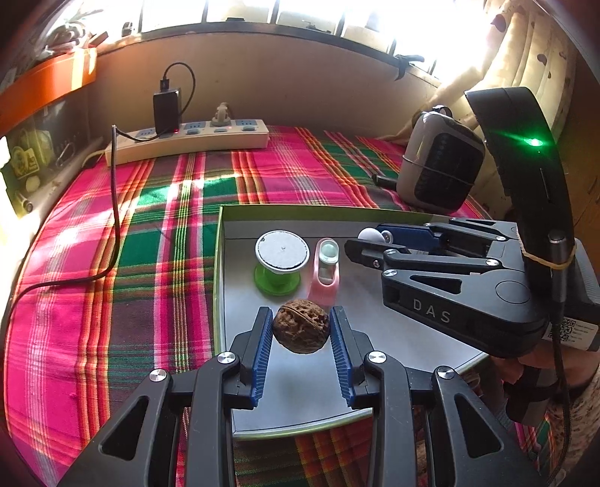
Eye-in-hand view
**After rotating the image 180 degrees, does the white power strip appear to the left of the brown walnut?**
no

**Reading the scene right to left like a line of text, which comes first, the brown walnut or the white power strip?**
the brown walnut

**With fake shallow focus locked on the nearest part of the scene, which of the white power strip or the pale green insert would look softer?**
the white power strip

